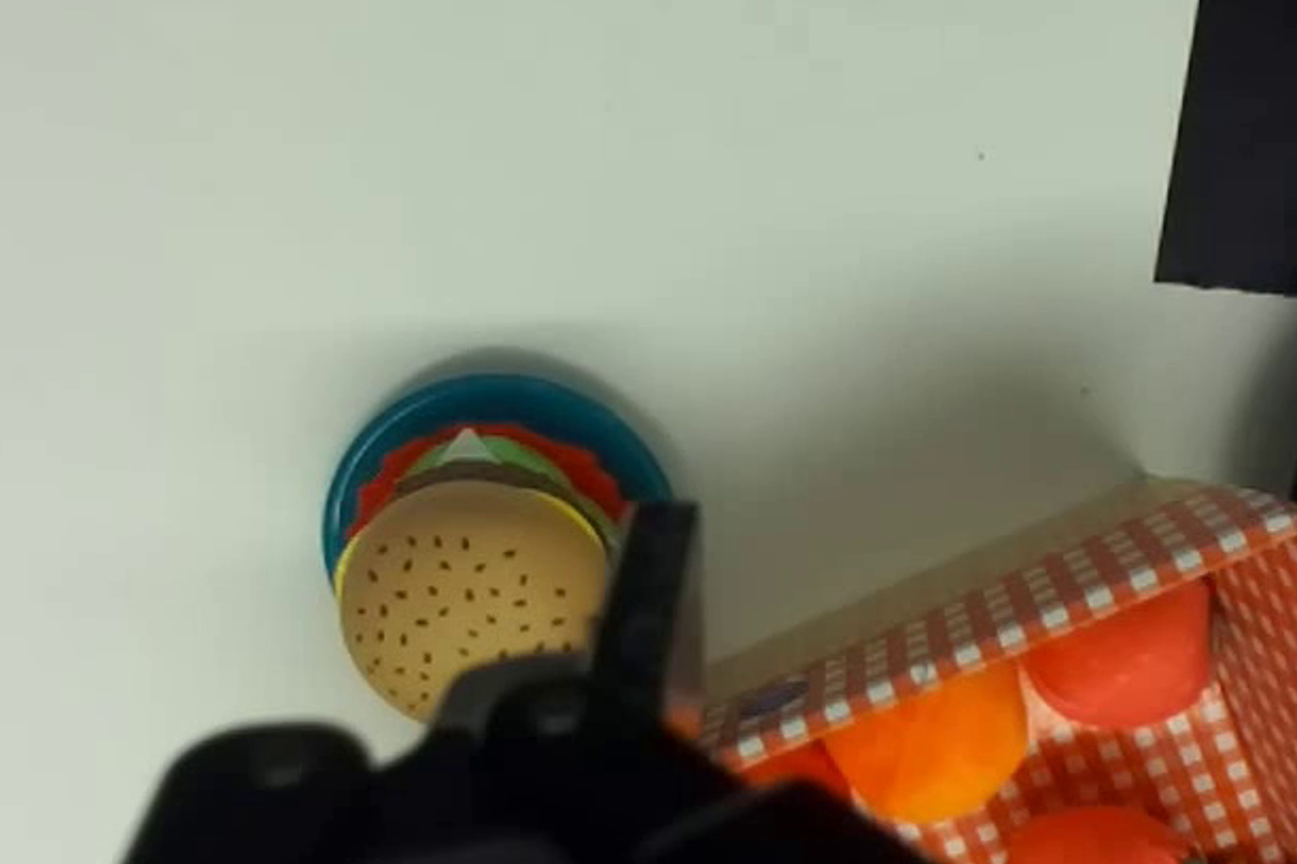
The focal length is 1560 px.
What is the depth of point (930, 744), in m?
0.420
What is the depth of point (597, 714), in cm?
11.5
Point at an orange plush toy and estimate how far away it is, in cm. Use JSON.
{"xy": [1123, 669], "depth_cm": 41.1}
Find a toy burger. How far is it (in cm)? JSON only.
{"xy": [493, 472], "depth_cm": 39.8}
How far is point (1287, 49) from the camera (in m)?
0.426
